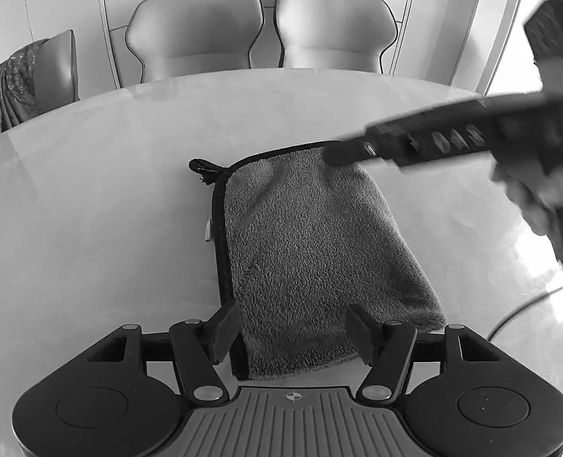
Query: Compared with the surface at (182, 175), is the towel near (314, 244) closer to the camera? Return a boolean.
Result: True
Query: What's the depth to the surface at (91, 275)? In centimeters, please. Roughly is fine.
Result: 20
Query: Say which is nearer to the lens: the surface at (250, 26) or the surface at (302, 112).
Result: surface at (302, 112)
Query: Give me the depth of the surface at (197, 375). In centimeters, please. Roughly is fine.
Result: 6
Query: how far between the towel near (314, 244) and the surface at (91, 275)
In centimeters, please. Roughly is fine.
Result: 18
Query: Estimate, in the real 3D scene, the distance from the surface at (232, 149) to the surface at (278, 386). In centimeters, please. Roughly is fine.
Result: 23
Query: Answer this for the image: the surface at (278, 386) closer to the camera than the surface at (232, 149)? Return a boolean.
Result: True
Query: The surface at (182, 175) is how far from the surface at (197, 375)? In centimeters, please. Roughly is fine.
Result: 23
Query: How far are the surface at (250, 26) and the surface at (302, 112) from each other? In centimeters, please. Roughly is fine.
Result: 64
